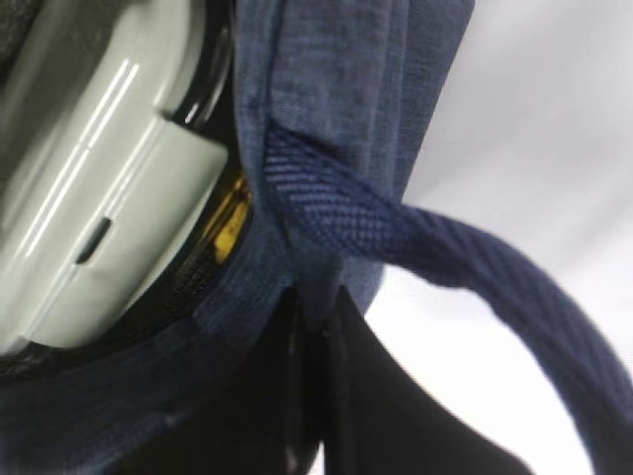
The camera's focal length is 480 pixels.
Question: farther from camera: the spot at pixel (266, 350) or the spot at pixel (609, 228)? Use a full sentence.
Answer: Comparing the spot at pixel (266, 350) with the spot at pixel (609, 228), the object at greater depth is the spot at pixel (609, 228).

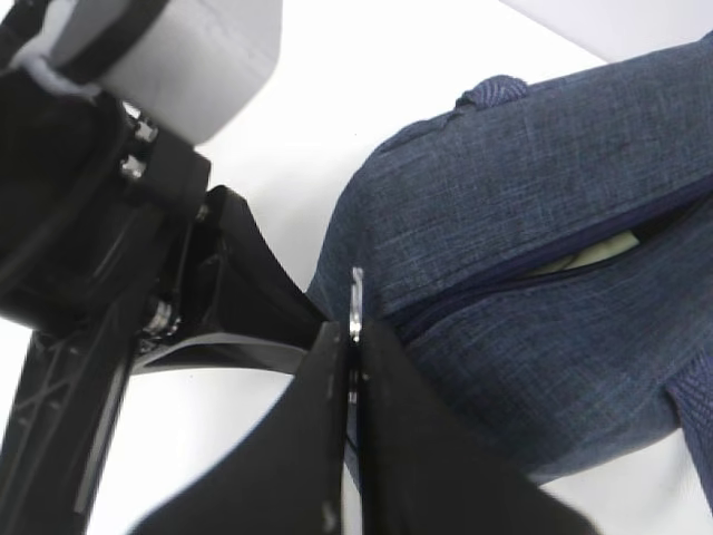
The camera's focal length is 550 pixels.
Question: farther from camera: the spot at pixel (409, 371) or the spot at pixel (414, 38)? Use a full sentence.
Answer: Comparing the spot at pixel (409, 371) with the spot at pixel (414, 38), the object at greater depth is the spot at pixel (414, 38).

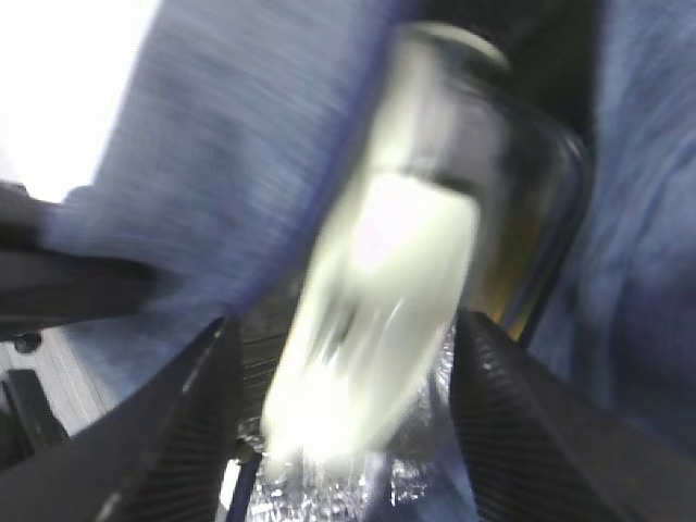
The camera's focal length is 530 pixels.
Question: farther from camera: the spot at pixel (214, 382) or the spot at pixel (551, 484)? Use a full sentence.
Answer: Comparing the spot at pixel (214, 382) with the spot at pixel (551, 484), the object at greater depth is the spot at pixel (214, 382).

